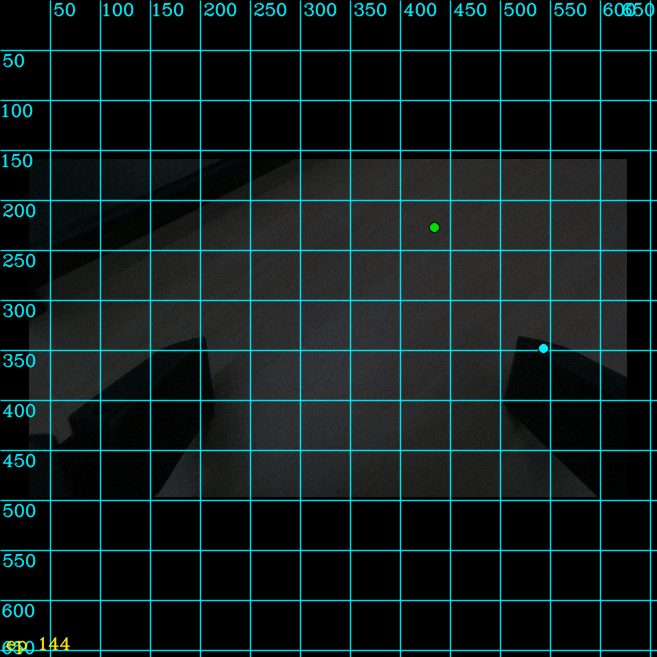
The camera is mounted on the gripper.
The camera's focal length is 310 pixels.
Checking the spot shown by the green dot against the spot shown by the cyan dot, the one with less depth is the spot shown by the cyan dot.
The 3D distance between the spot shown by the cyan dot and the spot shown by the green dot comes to 9.1 cm.
